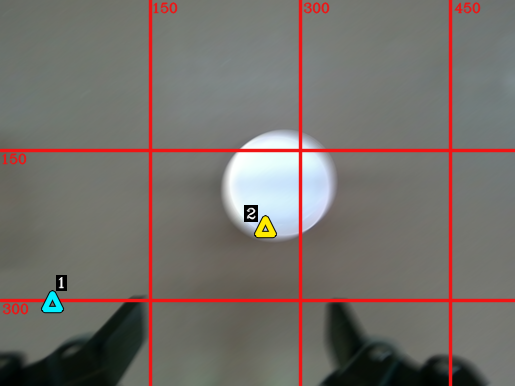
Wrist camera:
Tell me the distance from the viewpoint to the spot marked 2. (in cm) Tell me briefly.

Around 55.7 centimeters.

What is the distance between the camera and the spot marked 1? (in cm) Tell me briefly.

Roughly 59.4 centimeters from the viewpoint.

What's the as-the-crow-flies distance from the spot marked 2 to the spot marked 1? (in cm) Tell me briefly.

Approximately 43.7 centimeters.

